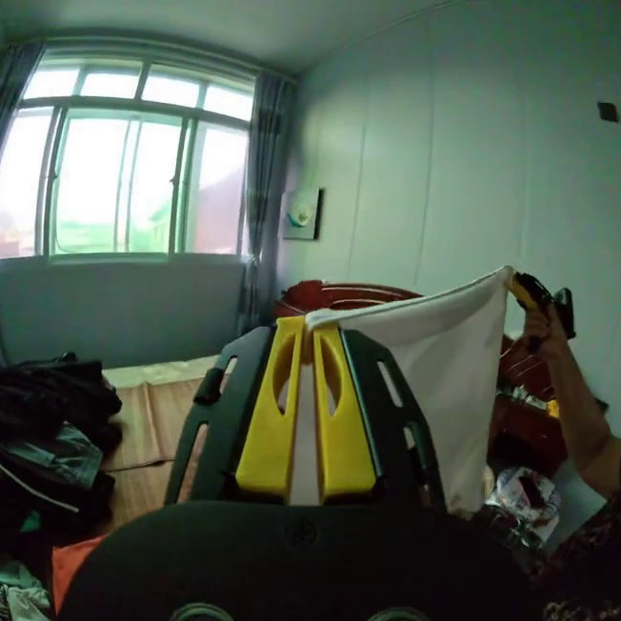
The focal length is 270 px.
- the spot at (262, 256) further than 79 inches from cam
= yep
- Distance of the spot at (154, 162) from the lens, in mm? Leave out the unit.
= 2452
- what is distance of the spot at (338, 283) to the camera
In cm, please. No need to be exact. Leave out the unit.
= 261
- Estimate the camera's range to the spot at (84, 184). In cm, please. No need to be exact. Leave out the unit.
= 202
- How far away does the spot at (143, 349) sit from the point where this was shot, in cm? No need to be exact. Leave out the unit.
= 267
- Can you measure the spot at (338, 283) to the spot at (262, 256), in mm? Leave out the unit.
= 1270
